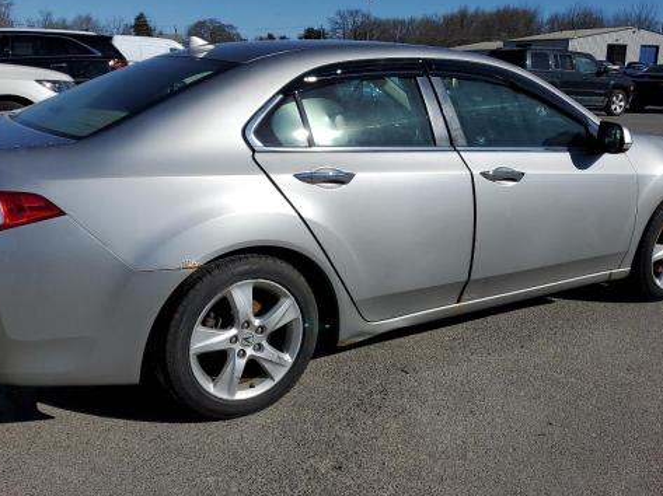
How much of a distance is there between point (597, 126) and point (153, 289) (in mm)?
2684

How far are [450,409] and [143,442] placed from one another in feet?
4.25

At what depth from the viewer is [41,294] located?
2.51 m

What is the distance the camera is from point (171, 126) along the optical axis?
278 centimetres

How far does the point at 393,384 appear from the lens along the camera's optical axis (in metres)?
3.35

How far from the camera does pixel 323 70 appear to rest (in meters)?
3.17

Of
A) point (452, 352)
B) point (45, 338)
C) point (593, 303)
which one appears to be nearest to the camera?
point (45, 338)

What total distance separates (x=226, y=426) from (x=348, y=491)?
638 mm

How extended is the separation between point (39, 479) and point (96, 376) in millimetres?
402

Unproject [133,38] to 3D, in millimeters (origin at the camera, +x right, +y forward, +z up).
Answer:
(-3578, 12745, 3794)

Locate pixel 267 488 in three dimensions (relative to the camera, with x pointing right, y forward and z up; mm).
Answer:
(-229, 2551, -851)

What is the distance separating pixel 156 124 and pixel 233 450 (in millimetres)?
1306

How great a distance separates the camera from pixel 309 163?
2.98 meters

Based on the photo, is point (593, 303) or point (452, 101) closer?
point (452, 101)

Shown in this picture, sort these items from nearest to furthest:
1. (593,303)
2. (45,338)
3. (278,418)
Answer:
(45,338), (278,418), (593,303)

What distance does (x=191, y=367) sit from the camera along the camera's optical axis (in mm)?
2808

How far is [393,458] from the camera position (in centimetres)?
275

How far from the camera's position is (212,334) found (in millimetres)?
2842

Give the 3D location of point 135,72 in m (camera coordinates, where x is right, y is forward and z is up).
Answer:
(-0.98, 3.52, 0.88)

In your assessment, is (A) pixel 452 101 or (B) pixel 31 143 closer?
(B) pixel 31 143

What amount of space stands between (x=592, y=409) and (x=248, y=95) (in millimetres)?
2004

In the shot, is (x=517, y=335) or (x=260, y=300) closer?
(x=260, y=300)

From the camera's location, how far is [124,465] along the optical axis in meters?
2.64
